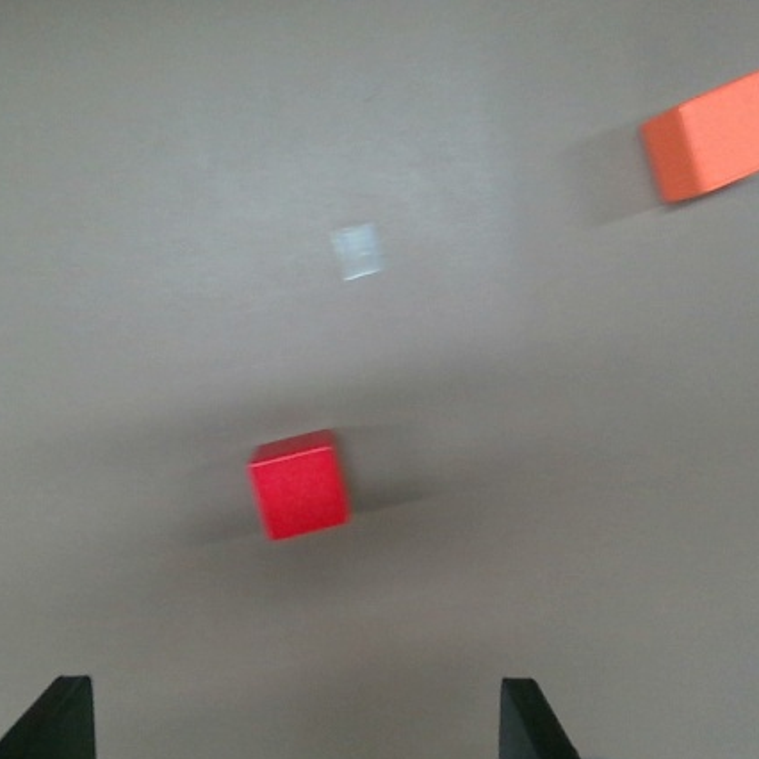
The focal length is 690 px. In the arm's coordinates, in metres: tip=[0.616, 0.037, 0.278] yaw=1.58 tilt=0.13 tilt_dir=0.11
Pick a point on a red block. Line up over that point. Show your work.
Red block: at (294, 471)
Going straight down, the gripper lands at: (318, 451)
Gap right in the picture ≈ -0.014 m
Gap up in the picture ≈ -0.011 m
Picture right, in the arm's axes = (cos(yaw), sin(yaw)) = (cos(1.58), sin(1.58)) = (-0.009, 1.000)
Picture up, in the arm's axes = (-sin(yaw), cos(yaw)) = (-1.000, -0.009)
Move = gap right × picture right + gap up × picture up = -0.014 × (-0.009, 1.000) + (-0.011) × (-1.000, -0.009) = (0.011, -0.014) m
New position = tip + move = (0.616, 0.037) + (0.011, -0.014) = (0.627, 0.023) m
Length of the move = √(0.011² + (-0.014)²) = 0.018 m
Already lined up (within 0.02 m)? 0.018 < 0.02, so yes
